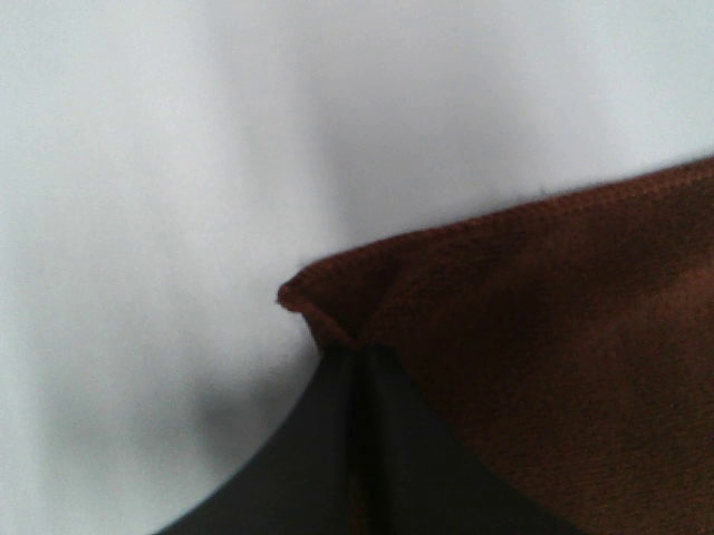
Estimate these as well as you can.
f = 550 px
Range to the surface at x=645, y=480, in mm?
126 mm.

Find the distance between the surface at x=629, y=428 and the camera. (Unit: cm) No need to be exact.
13 cm.

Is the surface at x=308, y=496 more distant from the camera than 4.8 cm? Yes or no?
Yes.

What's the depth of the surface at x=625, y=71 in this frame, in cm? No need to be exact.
14 cm.

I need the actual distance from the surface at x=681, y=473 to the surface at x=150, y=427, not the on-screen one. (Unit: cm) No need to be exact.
12 cm.

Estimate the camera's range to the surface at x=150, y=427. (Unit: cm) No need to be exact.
14 cm.

